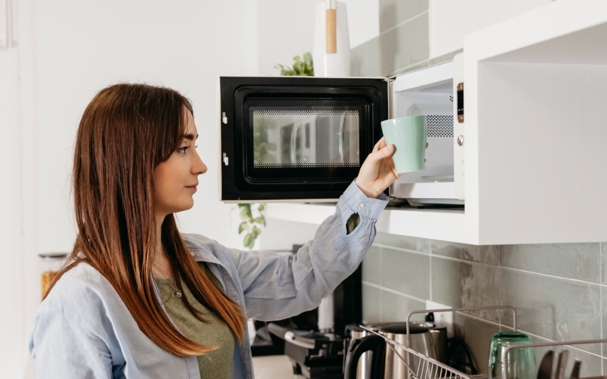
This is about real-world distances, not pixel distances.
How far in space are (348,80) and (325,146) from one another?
14 cm

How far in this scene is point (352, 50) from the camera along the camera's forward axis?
6.40 feet

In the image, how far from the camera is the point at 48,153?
89.0 inches

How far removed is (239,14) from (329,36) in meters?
1.06

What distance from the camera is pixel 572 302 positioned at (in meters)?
1.04

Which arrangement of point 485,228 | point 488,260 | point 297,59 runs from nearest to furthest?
point 485,228, point 488,260, point 297,59

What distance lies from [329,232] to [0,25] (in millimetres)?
1799

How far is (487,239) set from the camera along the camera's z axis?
0.78 m

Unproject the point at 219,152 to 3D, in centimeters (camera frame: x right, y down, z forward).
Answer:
(-16, -7, 110)

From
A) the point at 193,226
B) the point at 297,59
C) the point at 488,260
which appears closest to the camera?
the point at 488,260

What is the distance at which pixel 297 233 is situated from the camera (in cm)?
230

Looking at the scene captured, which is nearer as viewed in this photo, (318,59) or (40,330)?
(40,330)

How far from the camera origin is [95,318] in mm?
900

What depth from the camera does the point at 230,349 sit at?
111 cm

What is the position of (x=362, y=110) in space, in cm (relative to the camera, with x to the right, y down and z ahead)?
(12, -16, 114)

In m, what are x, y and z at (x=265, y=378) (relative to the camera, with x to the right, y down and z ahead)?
(-0.11, 0.56, 1.67)

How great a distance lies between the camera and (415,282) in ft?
5.21

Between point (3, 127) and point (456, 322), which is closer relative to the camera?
point (456, 322)

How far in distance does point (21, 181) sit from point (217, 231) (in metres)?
0.80

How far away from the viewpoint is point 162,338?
3.15 ft

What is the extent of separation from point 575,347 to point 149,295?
0.77 metres

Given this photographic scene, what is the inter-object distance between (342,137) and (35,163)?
1586 mm
